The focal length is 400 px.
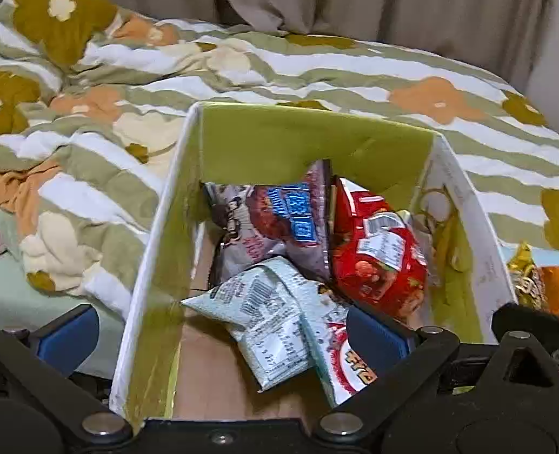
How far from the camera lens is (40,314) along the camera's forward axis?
55.2 cm

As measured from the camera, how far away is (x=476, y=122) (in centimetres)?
95.9

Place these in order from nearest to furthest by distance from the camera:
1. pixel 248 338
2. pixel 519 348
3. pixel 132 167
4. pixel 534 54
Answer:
pixel 519 348 → pixel 248 338 → pixel 132 167 → pixel 534 54

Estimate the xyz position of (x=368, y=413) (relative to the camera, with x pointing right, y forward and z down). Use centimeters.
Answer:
(1.7, 6.7, 3.4)

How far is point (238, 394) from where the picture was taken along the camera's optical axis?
11.49 inches

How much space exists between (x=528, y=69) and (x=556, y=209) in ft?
2.729

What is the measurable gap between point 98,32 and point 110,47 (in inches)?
2.64

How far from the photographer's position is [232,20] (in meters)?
1.238

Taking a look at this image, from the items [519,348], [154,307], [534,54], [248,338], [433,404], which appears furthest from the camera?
[534,54]

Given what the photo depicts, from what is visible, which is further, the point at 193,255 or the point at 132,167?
the point at 132,167

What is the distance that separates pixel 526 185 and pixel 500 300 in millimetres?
727

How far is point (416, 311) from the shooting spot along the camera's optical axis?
35.2cm

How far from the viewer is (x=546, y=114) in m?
1.226

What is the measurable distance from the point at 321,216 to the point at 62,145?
56.3 cm

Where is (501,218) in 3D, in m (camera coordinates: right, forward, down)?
(0.468, 0.752, -0.014)

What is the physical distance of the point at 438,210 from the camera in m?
0.364

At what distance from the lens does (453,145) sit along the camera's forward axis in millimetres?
890

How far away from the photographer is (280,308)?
27.8cm

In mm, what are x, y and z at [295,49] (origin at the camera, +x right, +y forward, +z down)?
(58, 1076, -502)

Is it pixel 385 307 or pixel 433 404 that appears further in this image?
pixel 385 307

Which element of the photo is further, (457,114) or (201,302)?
(457,114)

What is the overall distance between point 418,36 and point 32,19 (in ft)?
4.154

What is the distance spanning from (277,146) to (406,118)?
653 millimetres
